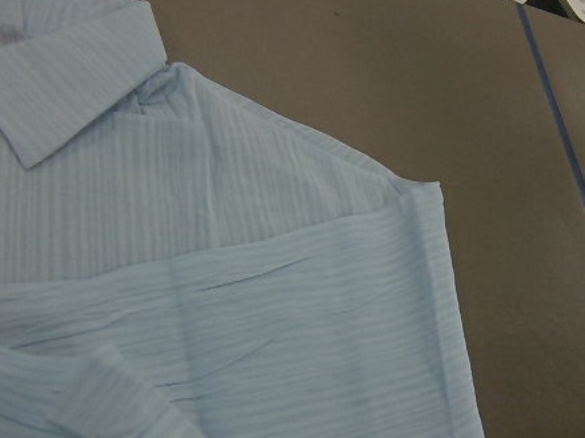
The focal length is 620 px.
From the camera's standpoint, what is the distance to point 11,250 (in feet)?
0.914

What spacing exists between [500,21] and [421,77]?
0.468 feet

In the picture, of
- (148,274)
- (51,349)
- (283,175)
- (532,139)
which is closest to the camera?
(51,349)

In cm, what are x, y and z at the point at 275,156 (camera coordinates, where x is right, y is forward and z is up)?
(-1.0, 36.9, 3.7)

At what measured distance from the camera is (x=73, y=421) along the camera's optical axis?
0.244 metres

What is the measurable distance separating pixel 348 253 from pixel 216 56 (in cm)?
14.5

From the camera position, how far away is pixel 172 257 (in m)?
0.311

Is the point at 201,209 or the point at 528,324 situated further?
the point at 528,324

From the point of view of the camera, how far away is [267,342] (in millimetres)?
311

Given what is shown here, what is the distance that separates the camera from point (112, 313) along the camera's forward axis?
0.284m

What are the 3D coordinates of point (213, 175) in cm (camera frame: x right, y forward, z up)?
(-4.3, 34.5, 2.4)

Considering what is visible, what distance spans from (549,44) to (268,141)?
1.148 ft

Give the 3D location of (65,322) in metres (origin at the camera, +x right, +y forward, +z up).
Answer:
(-0.097, 0.273, -0.045)

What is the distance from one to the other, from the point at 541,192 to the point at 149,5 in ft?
1.019

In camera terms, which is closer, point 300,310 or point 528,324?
point 300,310

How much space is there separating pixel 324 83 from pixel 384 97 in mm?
48

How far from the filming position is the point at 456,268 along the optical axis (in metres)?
0.394

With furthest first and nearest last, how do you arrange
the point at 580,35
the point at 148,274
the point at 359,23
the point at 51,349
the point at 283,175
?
the point at 580,35, the point at 359,23, the point at 283,175, the point at 148,274, the point at 51,349

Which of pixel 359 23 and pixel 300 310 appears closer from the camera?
pixel 300 310

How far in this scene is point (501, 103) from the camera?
19.66 inches

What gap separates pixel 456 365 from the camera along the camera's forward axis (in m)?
0.344

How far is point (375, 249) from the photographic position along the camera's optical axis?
369mm

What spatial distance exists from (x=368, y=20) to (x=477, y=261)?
199mm
